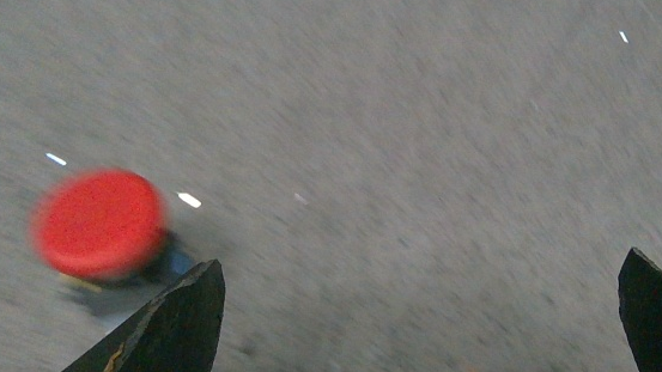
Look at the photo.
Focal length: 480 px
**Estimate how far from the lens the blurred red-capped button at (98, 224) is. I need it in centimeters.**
14.7 centimeters

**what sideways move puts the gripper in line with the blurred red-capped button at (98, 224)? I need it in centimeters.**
left 9.3 centimeters

